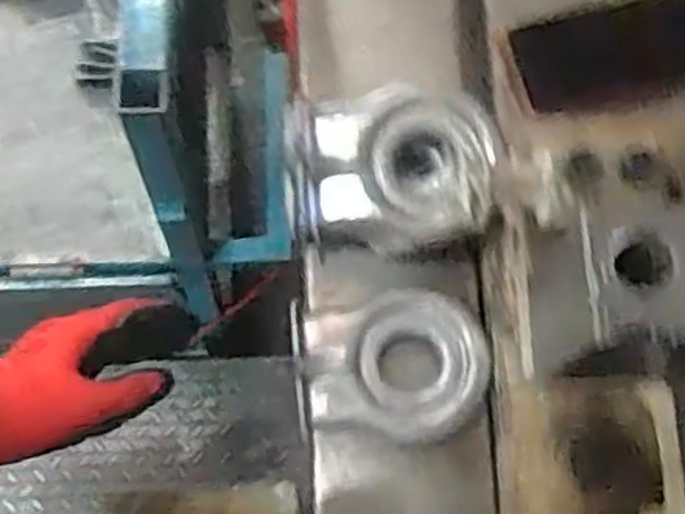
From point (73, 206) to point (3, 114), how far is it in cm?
14.1

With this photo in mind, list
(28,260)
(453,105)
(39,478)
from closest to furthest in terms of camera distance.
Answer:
(453,105) < (28,260) < (39,478)

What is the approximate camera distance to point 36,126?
1.083 meters

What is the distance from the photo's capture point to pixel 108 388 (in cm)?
52.9

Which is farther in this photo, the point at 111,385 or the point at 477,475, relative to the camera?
the point at 477,475

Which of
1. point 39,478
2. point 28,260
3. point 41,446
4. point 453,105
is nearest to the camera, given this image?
point 41,446

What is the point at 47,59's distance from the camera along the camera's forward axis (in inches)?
43.03

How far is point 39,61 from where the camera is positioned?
1.095 m

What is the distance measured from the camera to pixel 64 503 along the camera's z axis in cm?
124.0

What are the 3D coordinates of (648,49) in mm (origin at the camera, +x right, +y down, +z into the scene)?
(212, -144, 670)

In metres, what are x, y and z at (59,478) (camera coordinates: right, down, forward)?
(-0.378, 0.297, 1.258)

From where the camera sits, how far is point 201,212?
1068 millimetres

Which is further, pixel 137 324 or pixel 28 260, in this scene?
pixel 28 260

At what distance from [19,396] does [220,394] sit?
783 mm

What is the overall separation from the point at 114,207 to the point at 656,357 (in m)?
0.728

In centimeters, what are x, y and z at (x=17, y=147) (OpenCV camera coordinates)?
(-37.2, -12.6, 107.6)

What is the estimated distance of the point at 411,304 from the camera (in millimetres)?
606

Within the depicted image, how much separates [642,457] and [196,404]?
2.732 feet

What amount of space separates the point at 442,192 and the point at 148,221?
52.4 cm

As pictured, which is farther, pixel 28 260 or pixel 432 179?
pixel 28 260

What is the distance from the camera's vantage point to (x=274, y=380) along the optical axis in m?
1.293

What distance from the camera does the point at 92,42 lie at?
1056mm

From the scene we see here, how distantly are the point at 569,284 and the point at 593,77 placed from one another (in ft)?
0.547
